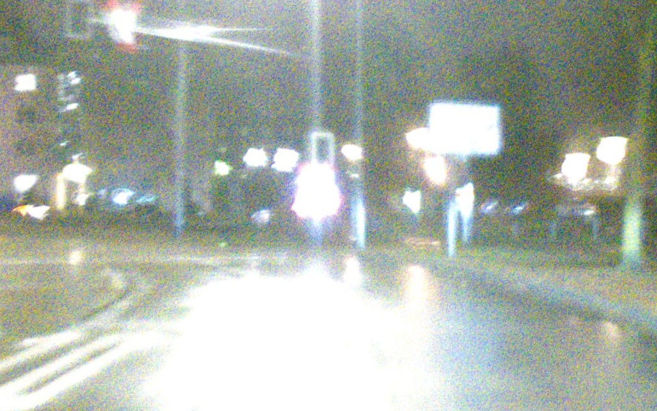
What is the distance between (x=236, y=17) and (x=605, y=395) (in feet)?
132

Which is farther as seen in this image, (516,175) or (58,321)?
(516,175)

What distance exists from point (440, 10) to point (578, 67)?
3.47 m

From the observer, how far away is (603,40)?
67.7ft

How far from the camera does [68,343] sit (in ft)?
35.8

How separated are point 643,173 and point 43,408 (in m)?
14.0

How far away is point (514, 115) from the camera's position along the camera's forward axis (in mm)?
24636

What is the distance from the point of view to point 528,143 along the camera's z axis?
24372 millimetres

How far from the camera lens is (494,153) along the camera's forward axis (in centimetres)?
2459

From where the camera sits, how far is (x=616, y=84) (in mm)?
21467

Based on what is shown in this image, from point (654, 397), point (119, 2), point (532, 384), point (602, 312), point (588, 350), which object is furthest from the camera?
point (119, 2)

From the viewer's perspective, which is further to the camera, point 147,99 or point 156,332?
point 147,99

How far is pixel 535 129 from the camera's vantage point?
2437cm

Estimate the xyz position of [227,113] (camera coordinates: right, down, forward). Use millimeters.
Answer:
(-4954, -4320, 52662)

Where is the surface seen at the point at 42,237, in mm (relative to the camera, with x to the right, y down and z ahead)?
(-11060, 1161, 42491)

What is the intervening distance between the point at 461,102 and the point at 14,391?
1725 cm

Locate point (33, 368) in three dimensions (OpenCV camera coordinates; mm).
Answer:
(-2538, 1342, 9477)

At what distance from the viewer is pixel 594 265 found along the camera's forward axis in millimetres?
22285

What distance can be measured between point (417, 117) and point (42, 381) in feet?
54.2

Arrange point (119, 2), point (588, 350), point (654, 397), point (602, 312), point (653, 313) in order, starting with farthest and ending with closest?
point (119, 2) > point (602, 312) > point (653, 313) > point (588, 350) > point (654, 397)

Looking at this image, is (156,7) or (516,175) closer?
(516,175)

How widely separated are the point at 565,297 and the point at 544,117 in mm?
9156

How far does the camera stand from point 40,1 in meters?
27.9
